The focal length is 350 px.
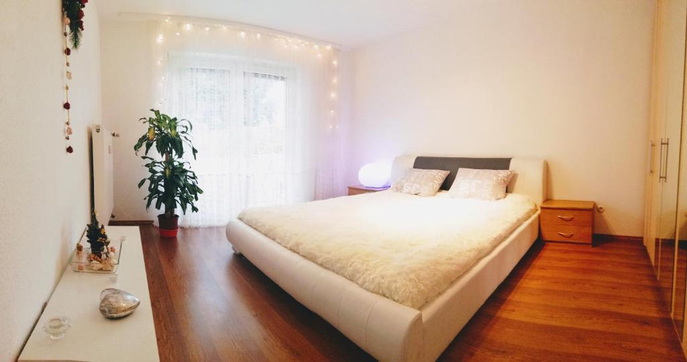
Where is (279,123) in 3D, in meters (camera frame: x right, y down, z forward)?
(-0.90, -0.81, 4.86)

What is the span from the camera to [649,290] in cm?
234

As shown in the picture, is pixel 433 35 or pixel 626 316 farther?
pixel 433 35

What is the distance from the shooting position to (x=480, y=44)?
13.3ft

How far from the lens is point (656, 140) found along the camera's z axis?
9.23 feet

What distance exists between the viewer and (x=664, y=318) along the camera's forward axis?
1.97 m

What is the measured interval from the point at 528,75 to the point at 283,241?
3.17 meters

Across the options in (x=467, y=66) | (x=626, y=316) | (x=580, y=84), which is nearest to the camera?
(x=626, y=316)

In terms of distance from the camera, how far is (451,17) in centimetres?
422

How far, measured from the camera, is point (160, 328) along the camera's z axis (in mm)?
1914

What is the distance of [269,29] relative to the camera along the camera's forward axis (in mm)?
4516

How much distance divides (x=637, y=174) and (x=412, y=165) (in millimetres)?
2269

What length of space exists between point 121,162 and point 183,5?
6.48 ft

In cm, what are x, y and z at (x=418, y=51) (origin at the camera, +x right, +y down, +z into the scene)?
(102, -175, 466)

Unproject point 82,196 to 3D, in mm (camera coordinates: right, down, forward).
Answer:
(-1666, 99, 2207)

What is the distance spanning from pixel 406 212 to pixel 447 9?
8.37 ft

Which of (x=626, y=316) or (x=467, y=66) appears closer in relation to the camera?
(x=626, y=316)

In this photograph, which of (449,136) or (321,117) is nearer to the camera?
(449,136)

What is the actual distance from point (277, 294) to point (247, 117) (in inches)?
112

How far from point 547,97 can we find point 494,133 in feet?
2.04

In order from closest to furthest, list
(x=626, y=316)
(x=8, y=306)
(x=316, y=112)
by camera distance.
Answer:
(x=8, y=306), (x=626, y=316), (x=316, y=112)

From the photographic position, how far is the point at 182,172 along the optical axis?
379 cm

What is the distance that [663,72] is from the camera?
2.62m
